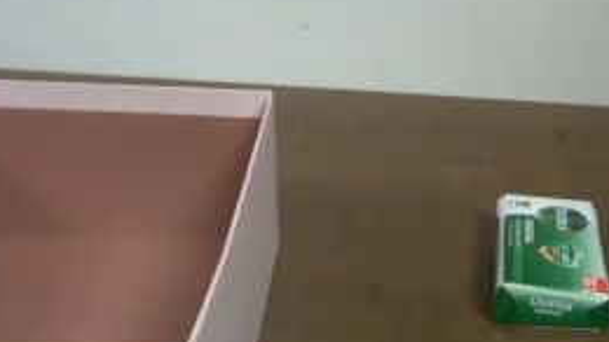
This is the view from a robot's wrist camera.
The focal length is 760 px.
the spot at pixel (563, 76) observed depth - 0.598 m.
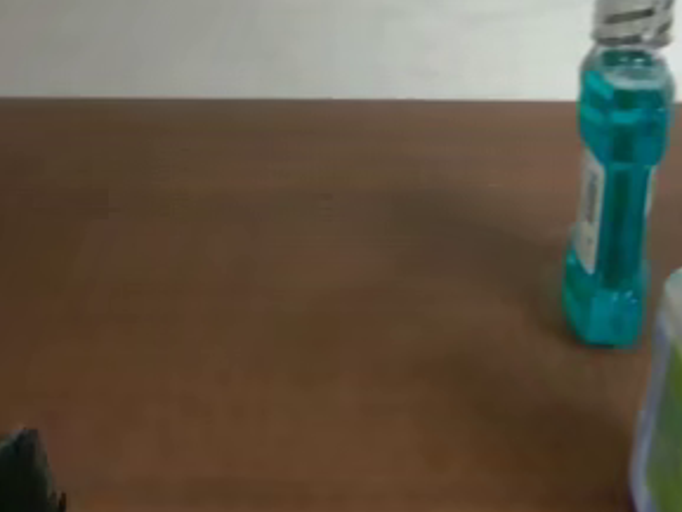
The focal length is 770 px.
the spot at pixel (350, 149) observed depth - 0.546 m.
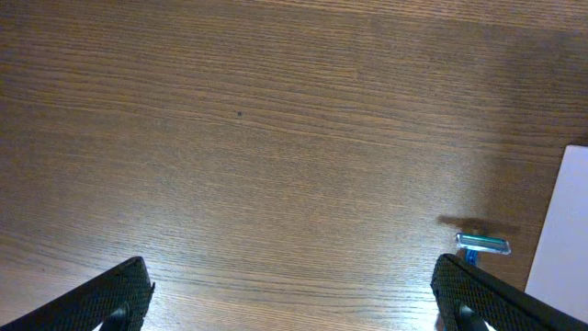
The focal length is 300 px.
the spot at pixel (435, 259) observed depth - 0.272 m.
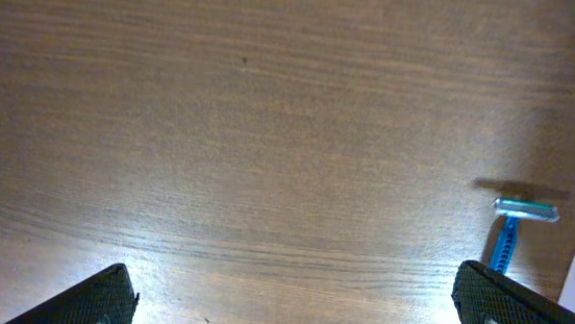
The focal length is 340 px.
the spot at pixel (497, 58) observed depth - 0.233 m.
